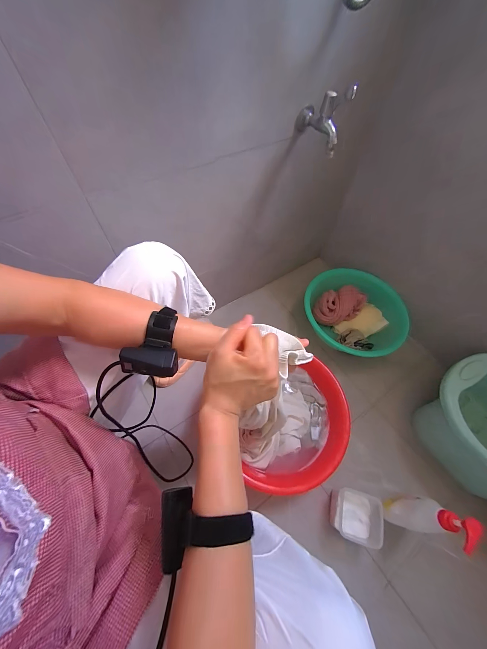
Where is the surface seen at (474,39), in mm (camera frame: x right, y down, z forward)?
(445, -548, 460)

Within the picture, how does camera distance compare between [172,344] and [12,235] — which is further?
[12,235]

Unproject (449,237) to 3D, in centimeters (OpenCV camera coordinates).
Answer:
(65.8, -27.9, 76.1)

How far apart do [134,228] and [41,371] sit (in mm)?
316

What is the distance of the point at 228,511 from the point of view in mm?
230

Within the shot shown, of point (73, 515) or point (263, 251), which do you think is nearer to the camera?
point (73, 515)

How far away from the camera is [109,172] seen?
0.419m

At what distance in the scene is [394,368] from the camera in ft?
3.051

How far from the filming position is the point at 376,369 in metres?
0.964

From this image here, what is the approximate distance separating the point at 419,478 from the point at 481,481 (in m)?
0.143

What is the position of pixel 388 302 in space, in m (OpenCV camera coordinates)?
(0.525, -0.080, 0.863)

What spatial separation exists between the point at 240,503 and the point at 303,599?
11.3 centimetres

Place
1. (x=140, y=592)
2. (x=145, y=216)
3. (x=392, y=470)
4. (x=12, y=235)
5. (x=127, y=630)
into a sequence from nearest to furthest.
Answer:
1. (x=127, y=630)
2. (x=140, y=592)
3. (x=12, y=235)
4. (x=145, y=216)
5. (x=392, y=470)

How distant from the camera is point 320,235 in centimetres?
93.7

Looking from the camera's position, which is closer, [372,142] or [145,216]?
[145,216]

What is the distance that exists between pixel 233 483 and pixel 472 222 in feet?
3.145

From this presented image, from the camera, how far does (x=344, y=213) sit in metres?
0.849

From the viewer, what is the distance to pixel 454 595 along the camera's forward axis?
1.857 ft

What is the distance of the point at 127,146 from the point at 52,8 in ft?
0.481

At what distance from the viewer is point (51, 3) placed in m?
0.260

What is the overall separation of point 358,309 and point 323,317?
0.134 m

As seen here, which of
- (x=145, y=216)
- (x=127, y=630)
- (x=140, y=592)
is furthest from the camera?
(x=145, y=216)

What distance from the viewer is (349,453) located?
33.93 inches
